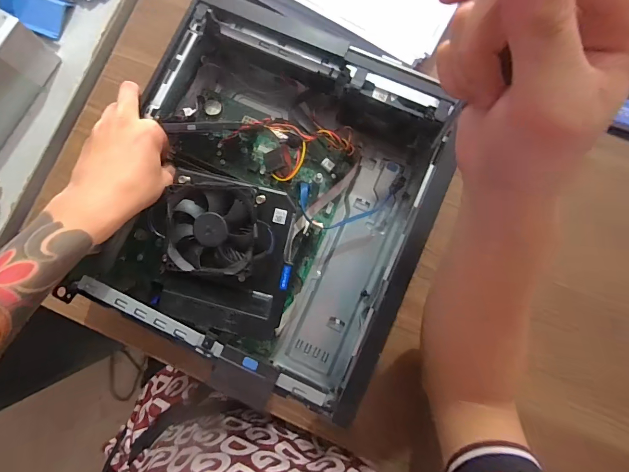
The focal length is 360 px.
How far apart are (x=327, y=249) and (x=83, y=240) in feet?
0.797

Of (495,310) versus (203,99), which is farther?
(203,99)

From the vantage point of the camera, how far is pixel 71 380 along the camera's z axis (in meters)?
1.263

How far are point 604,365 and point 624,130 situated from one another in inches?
10.62

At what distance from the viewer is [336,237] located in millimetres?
409

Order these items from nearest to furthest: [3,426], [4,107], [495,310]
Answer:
[495,310], [4,107], [3,426]

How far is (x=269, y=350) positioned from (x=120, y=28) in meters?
0.427

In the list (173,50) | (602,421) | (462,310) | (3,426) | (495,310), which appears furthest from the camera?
(3,426)

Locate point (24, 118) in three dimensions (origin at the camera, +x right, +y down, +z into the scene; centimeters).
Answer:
(-35.2, -14.3, 38.7)

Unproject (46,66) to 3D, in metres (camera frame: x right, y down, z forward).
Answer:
(-0.320, -0.203, 0.381)

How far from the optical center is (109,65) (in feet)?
1.336

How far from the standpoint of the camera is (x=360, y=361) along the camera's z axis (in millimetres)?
318

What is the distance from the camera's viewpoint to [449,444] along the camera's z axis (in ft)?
1.126

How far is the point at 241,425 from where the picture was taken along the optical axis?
390 mm

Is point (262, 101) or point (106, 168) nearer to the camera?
point (106, 168)

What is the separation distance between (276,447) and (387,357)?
15.3 cm

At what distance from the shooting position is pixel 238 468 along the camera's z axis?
303mm

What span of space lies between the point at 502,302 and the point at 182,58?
336 millimetres

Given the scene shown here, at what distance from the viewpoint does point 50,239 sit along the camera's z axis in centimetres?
24.0

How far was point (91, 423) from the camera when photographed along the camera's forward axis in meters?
1.252

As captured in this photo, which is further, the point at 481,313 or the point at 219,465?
the point at 219,465

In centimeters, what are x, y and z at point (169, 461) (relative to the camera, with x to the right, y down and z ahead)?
(-13.8, 21.0, 33.9)

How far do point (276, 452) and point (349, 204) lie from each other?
257 millimetres
